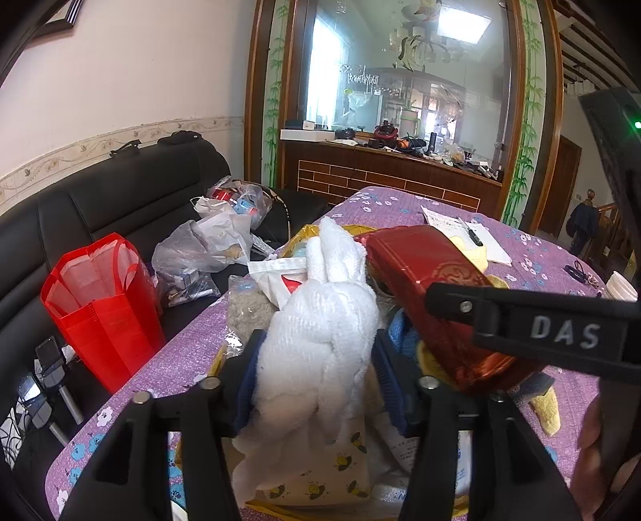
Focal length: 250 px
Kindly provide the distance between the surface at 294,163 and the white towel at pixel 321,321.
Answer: 136.4 cm
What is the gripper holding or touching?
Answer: A white towel
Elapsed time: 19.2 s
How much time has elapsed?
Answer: 19.2 seconds have elapsed.
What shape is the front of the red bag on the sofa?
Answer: Roughly rectangular
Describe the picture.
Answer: A black gripper is at a white towel over a cluttered table with a purple patterned cloth, beside a black sofa with bags on it and a large mirror behind.
